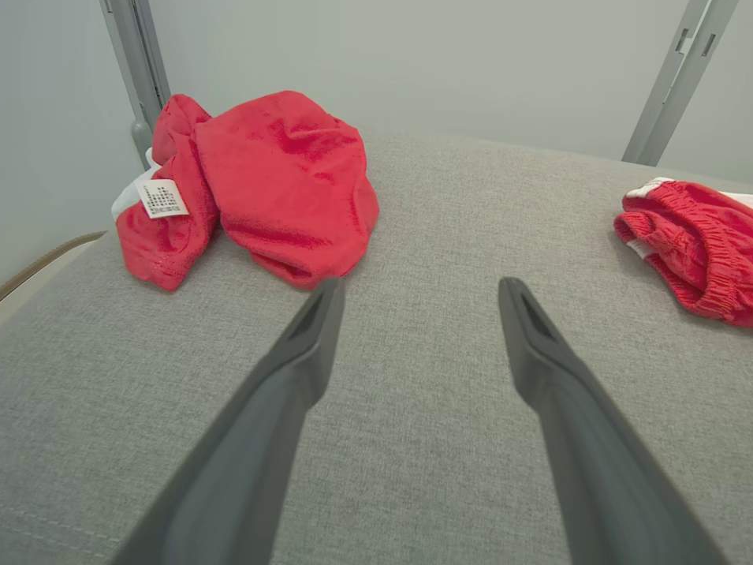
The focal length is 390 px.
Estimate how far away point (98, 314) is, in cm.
23.3
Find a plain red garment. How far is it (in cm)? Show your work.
Position in the image: (281, 153)
Edge pixels: (220, 215), (365, 166)
Apparent size = √((365 − 220)² + (215 − 166)²) = 153 px
Physical size ≈ 11.4 cm
Depth = focal length × physical size ÷ apparent size = 390 × 11.4 ÷ 153 = 29.1 cm
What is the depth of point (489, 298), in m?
0.26
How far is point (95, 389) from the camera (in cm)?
19.9
